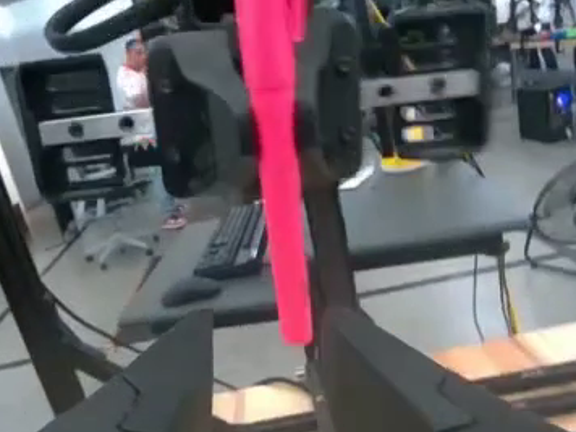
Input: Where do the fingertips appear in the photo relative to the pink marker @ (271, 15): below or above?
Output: below
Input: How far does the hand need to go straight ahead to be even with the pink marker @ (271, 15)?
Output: 3.1 centimetres
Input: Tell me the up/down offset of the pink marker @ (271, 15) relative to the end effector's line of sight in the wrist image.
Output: 6.2 centimetres up
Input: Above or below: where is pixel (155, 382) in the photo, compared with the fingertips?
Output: below
